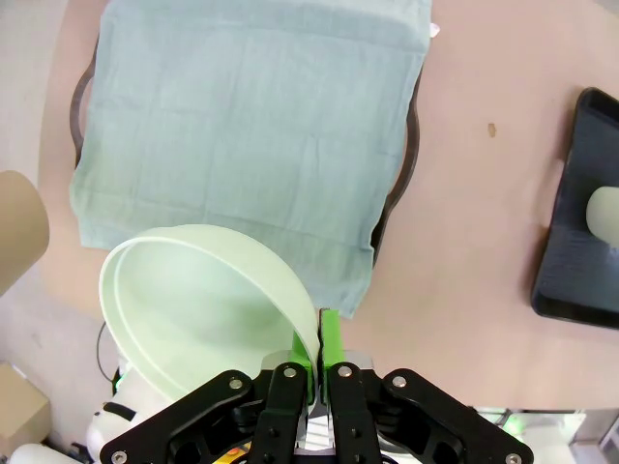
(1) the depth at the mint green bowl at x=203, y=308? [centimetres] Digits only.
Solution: 16.1
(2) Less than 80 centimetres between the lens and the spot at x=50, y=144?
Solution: yep
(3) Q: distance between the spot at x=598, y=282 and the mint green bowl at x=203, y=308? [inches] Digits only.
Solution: 19.2
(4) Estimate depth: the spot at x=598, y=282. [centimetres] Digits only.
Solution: 36.5
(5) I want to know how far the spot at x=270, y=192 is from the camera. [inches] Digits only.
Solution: 14.9
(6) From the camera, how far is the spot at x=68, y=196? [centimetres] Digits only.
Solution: 41.7
